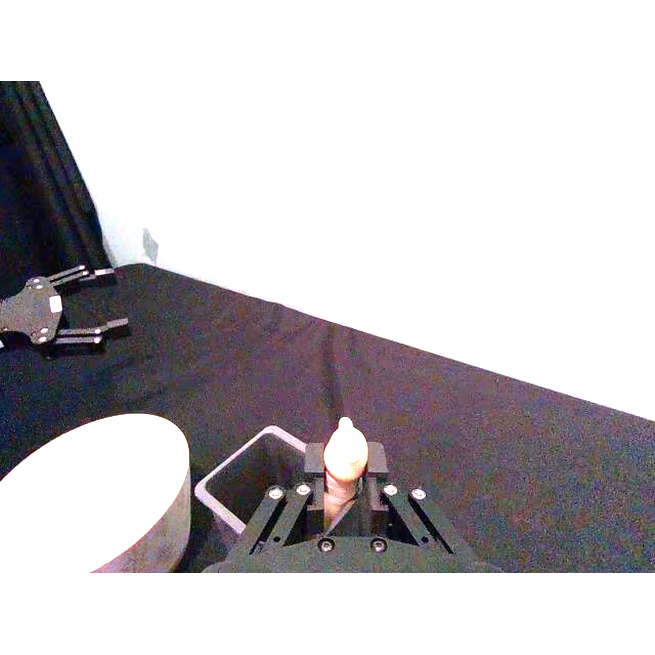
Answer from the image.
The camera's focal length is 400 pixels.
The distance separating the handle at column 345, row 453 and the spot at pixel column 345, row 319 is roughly 0.411 m.
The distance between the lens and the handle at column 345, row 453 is 0.142 m.
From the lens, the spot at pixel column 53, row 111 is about 0.817 m away.
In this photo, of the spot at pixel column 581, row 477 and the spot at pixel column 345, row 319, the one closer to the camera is the spot at pixel column 581, row 477.
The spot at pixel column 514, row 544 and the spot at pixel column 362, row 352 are 0.257 m apart.
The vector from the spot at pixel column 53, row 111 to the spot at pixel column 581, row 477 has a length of 1.066 m.
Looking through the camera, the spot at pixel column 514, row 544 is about 0.265 m away.
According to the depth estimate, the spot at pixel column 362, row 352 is 0.481 m from the camera.
